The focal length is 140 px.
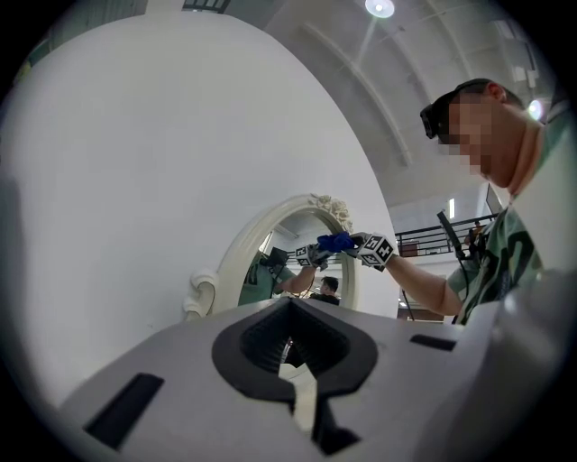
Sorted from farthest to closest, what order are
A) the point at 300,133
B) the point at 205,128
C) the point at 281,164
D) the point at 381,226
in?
the point at 381,226
the point at 300,133
the point at 281,164
the point at 205,128

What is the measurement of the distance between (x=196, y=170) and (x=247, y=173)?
0.134 m

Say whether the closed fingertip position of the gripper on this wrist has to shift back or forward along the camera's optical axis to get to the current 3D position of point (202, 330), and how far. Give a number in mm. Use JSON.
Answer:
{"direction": "back", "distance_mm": 52}

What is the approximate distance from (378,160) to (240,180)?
17.838ft

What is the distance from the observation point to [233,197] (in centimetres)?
32.4

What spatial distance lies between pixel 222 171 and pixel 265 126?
0.893 feet

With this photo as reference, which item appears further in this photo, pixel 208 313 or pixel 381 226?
pixel 381 226

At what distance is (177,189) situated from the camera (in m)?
0.242

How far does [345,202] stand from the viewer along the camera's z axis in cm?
68.0

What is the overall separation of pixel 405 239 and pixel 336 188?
13.982 ft

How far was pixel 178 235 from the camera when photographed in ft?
0.770

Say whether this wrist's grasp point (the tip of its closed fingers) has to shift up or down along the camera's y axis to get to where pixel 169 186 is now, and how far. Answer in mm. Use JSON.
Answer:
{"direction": "up", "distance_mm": 149}

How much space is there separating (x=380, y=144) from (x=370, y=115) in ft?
3.383

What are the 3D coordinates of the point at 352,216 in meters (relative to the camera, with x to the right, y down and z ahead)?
(0.353, -0.080, 0.708)

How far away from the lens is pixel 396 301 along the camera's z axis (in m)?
1.201

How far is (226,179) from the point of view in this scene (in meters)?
0.318

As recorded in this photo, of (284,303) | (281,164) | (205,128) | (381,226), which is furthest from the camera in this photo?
(381,226)

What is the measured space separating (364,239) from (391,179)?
217.32 inches

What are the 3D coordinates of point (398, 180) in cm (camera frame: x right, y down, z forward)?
(404.2, -187.7, 408.7)

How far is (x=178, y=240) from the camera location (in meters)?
0.234

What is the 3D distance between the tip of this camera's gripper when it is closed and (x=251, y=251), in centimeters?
20.2

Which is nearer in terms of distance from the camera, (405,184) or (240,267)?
(240,267)

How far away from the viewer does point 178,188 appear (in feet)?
0.800

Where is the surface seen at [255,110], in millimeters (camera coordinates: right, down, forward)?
(-127, -457, 411)

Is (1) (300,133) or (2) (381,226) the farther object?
(2) (381,226)

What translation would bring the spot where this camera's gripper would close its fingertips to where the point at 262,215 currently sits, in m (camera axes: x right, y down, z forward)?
(-0.073, -0.092, 0.224)

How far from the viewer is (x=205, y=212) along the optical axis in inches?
10.88
